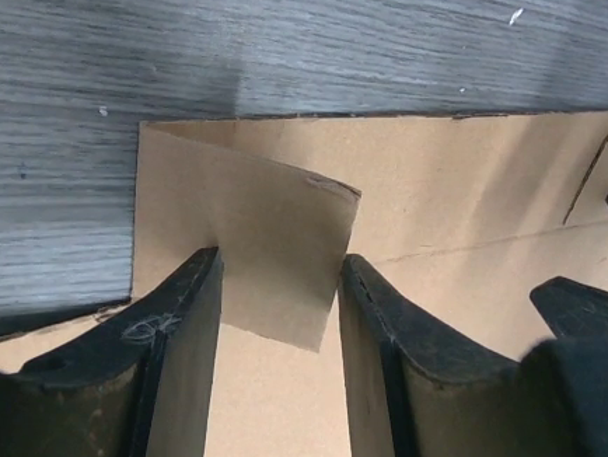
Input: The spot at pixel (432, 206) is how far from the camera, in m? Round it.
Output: About 0.21 m.
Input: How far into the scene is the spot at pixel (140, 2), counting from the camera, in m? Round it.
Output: That's 0.12 m.
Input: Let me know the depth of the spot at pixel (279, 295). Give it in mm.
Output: Around 151 mm.
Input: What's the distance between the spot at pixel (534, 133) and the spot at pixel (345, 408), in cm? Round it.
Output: 15 cm
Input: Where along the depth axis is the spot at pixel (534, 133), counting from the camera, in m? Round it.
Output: That's 0.21 m.
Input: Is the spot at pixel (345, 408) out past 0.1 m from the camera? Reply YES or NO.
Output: YES.
